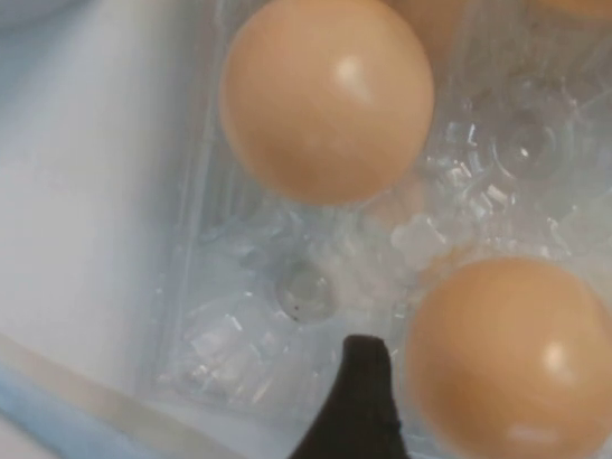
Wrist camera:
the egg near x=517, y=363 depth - 5 inches.
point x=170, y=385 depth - 8 inches.
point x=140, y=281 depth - 8 inches.
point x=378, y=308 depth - 7 inches.
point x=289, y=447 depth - 8 inches.
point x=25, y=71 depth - 8 inches.
